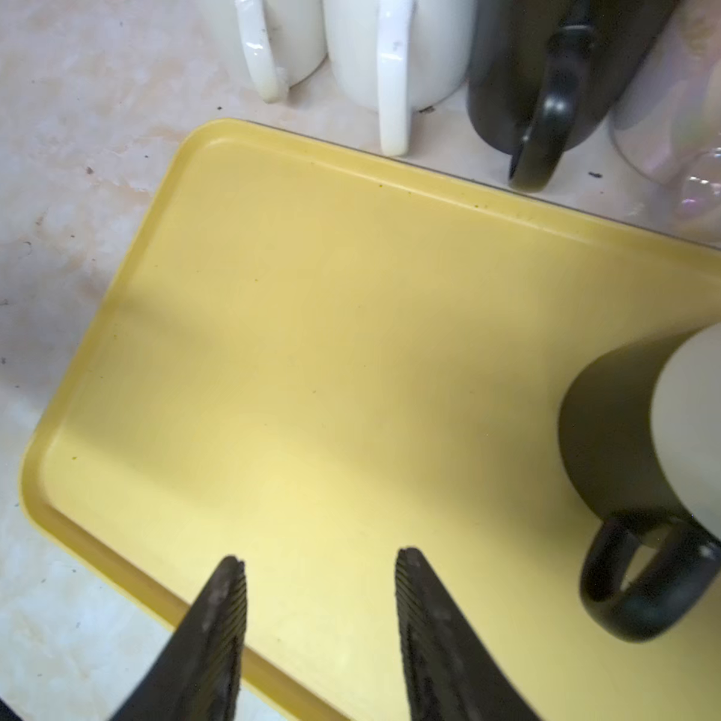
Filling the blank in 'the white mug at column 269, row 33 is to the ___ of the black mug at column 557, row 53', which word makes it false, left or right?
right
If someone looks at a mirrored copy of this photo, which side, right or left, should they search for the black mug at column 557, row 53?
left
